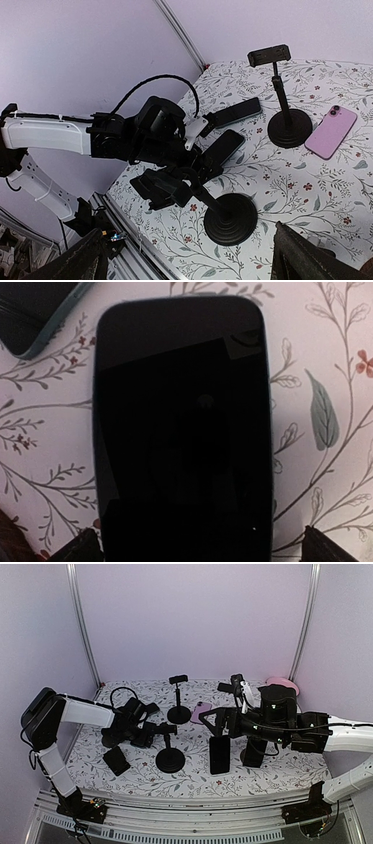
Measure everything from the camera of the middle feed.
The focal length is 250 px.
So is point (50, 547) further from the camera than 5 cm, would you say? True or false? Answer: true
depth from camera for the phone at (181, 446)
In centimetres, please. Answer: 9.2 cm
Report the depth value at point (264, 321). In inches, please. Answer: 3.8 in
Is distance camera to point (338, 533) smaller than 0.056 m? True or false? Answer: false
